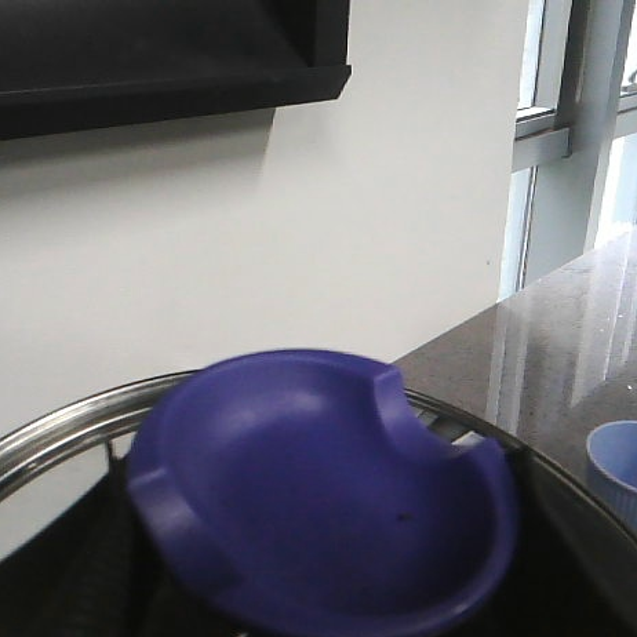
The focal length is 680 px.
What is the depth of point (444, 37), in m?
0.640
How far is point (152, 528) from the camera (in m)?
0.086
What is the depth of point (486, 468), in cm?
9.7
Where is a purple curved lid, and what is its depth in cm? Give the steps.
Position in the image: (297, 497)
Edge pixels: (172, 390), (472, 610)
Size in the image = √((472 − 172)² + (610 − 390)²) = 372 px
Real size ≈ 5.4 cm
Depth = focal length × real size ÷ size in the image = 680 × 5.4 ÷ 372 = 9.9 cm
